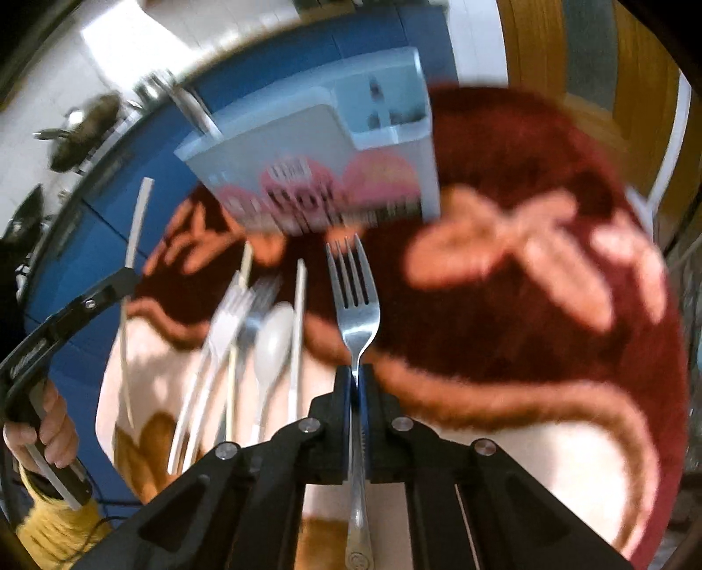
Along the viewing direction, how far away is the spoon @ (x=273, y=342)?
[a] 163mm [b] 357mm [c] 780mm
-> a
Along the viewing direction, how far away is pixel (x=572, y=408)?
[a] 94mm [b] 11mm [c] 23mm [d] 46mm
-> a
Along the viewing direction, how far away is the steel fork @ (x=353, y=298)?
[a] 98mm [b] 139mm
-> b
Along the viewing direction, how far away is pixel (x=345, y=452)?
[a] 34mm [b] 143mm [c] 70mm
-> c
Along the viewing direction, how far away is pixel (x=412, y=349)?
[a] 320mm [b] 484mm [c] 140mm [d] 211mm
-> c
